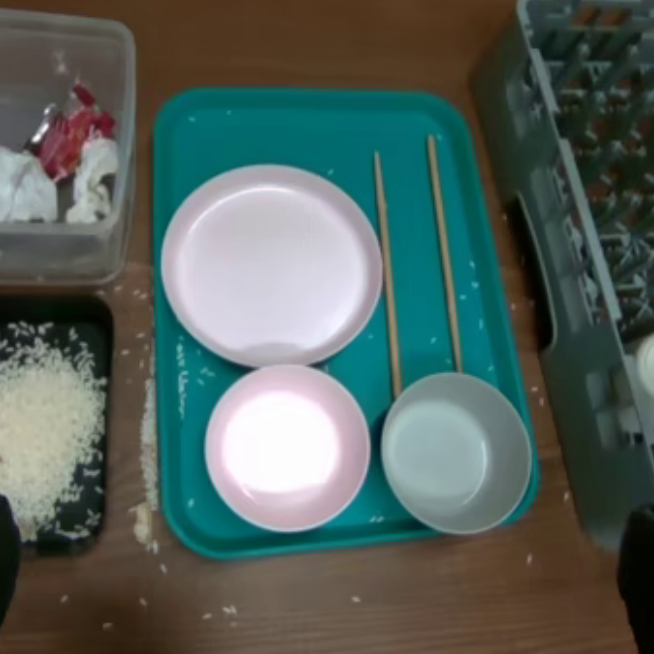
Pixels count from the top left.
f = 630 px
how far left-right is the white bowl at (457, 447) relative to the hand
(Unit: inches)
Right by 4.4 in

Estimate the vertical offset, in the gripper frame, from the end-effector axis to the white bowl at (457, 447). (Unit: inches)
Down by 10.3 in

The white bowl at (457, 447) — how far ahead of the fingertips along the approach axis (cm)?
34.6 cm

